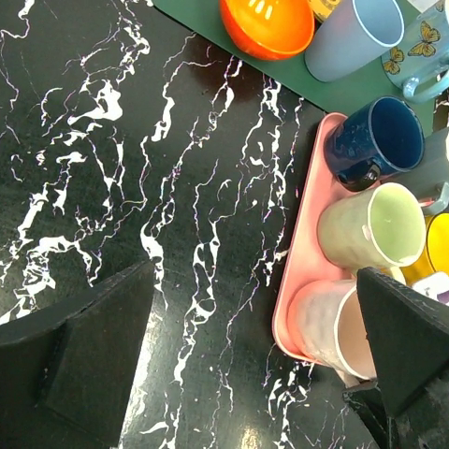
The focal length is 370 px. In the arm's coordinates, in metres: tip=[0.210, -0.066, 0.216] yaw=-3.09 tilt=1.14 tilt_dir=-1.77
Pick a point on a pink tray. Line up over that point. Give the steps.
Pink tray: at (308, 266)
Going straight down, the gripper lands at: (147, 290)
Offset right in the picture ≈ 0.177 m
Offset up in the picture ≈ 0.033 m
Picture right, in the arm's axes = (cos(yaw), sin(yaw)) = (cos(-3.09), sin(-3.09)) = (-0.999, -0.052)
Picture up, in the arm's axes = (-sin(yaw), cos(yaw)) = (0.052, -0.999)
Move = offset right × picture right + offset up × picture up = 0.177 × (-0.999, -0.052) + 0.033 × (0.052, -0.999) = (-0.175, -0.042) m
Target = tip + move = (0.210, -0.066) + (-0.175, -0.042) = (0.035, -0.108) m
Length of the move = √((-0.175)² + (-0.042)²) = 0.180 m
Lined up to begin with (within 0.02 m)? 0.180 ≥ 0.02, so no
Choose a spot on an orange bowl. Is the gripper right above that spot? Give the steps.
Orange bowl: at (272, 30)
Going straight down, the gripper lands at: (147, 290)
Offset right in the picture ≈ 0.110 m
Offset up in the picture ≈ 0.295 m
Picture right, in the arm's axes = (cos(yaw), sin(yaw)) = (cos(-3.09), sin(-3.09)) = (-0.999, -0.052)
Picture up, in the arm's axes = (-sin(yaw), cos(yaw)) = (0.052, -0.999)
Move = offset right × picture right + offset up × picture up = 0.110 × (-0.999, -0.052) + 0.295 × (0.052, -0.999) = (-0.095, -0.300) m
Target = tip + move = (0.210, -0.066) + (-0.095, -0.300) = (0.115, -0.366) m
Length of the move = √((-0.095)² + (-0.300)²) = 0.315 m
Lined up (within 0.02 m)? 0.315 ≥ 0.02, so no
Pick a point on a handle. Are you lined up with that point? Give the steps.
Handle: at (441, 203)
Going straight down, the gripper lands at: (147, 290)
Offset right in the picture ≈ 0.289 m
Offset up in the picture ≈ 0.100 m
Picture right, in the arm's axes = (cos(yaw), sin(yaw)) = (cos(-3.09), sin(-3.09)) = (-0.999, -0.052)
Picture up, in the arm's axes = (-sin(yaw), cos(yaw)) = (0.052, -0.999)
Move = offset right × picture right + offset up × picture up = 0.289 × (-0.999, -0.052) + 0.100 × (0.052, -0.999) = (-0.284, -0.115) m
Target = tip + move = (0.210, -0.066) + (-0.284, -0.115) = (-0.074, -0.181) m
Length of the move = √((-0.284)² + (-0.115)²) = 0.306 m
Lined up (within 0.02 m)? 0.306 ≥ 0.02, so no
